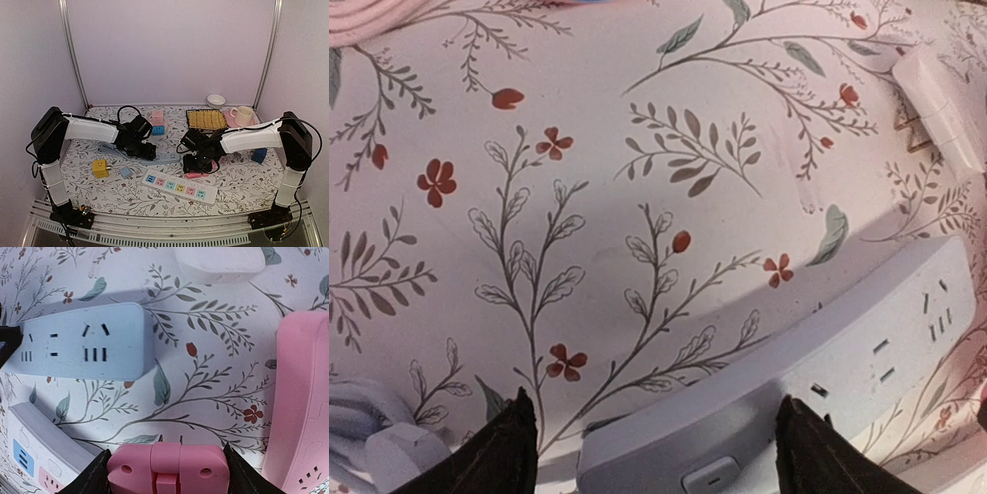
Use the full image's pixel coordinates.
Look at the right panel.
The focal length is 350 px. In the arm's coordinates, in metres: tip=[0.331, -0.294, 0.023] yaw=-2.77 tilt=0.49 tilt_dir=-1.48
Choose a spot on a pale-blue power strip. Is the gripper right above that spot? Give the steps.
Pale-blue power strip: pixel (791, 371)
Spot straight below the gripper: (655, 418)
Error right in the picture ≈ 0.041 m
Error up in the picture ≈ 0.013 m
Picture right, in the arm's axes = (cos(yaw), sin(yaw)) = (cos(-2.77), sin(-2.77)) = (-0.932, -0.363)
Picture up, in the arm's axes = (-sin(yaw), cos(yaw)) = (0.363, -0.932)
Move = error right × picture right + error up × picture up = 0.041 × (-0.932, -0.363) + 0.013 × (0.363, -0.932) = (-0.033, -0.027) m
Goal = tip + move = (0.331, -0.294) + (-0.033, -0.027) = (0.298, -0.321) m
Length of the move = √((-0.033)² + (-0.027)²) = 0.043 m
Lined up (within 0.02 m)? 0.043 ≥ 0.02, so no
